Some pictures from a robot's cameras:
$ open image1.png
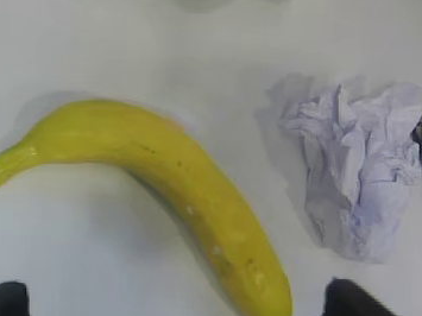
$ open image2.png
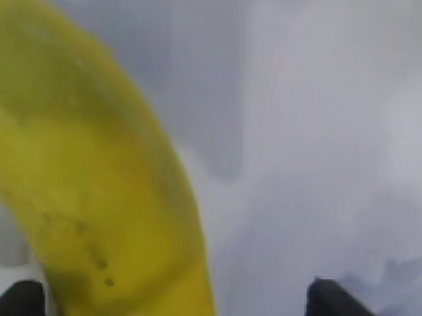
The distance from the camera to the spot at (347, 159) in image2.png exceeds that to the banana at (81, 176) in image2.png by 75 mm.
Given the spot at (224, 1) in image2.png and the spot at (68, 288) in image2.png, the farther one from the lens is the spot at (224, 1) in image2.png.
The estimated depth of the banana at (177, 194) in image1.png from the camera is 322 mm.
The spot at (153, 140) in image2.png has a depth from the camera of 107 mm.
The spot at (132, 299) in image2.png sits 107 mm from the camera.
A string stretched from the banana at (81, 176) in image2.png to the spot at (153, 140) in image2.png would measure 16 mm.
